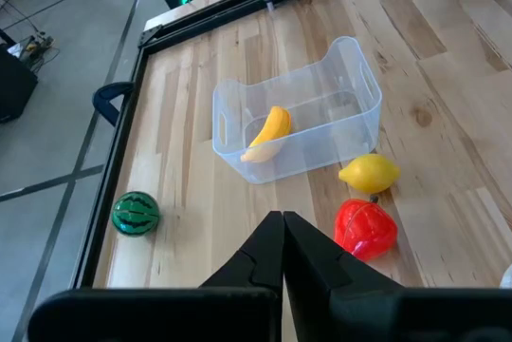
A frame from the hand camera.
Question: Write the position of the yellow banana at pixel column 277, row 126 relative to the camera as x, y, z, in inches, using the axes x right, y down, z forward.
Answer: (0.9, -2.5, 16.1)

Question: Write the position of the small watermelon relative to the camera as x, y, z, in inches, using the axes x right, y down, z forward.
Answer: (-6.4, 2.1, 15.8)

